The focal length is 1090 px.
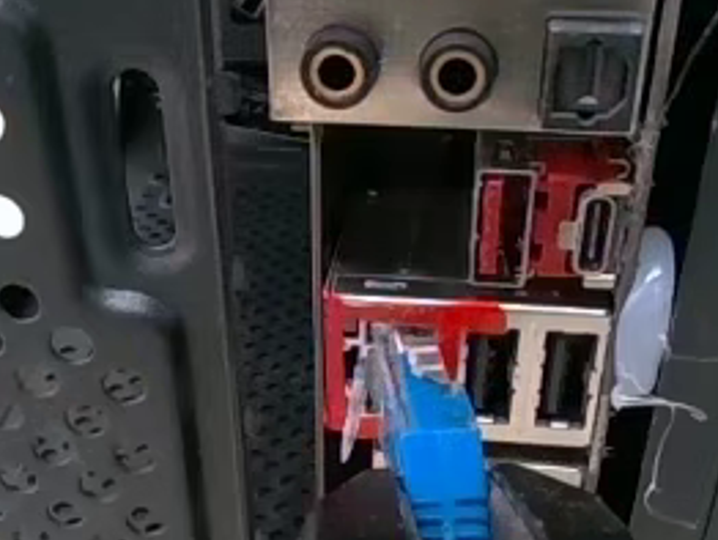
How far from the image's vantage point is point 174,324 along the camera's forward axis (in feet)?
0.331

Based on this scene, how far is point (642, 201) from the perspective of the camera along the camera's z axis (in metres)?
0.093

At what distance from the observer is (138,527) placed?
0.373 ft

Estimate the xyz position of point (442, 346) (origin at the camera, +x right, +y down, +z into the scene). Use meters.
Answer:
(0.008, 0.007, 0.103)

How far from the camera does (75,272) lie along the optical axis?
0.099m

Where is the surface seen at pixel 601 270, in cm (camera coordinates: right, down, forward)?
(2.1, 0.0, 9.5)

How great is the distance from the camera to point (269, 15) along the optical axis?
0.087 metres

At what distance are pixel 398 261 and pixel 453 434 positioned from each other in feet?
0.063

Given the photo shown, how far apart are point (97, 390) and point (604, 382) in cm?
4.8

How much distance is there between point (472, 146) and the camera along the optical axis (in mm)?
116

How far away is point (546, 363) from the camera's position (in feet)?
0.324

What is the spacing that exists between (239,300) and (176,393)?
0.011 meters

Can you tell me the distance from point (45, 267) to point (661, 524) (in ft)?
0.209

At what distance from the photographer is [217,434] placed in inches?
4.19

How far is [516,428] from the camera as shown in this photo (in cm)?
10.2

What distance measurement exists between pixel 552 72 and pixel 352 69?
0.016 metres

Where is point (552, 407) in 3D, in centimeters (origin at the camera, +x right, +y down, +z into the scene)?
(1.8, 1.3, 10.0)

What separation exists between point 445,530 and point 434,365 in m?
0.021
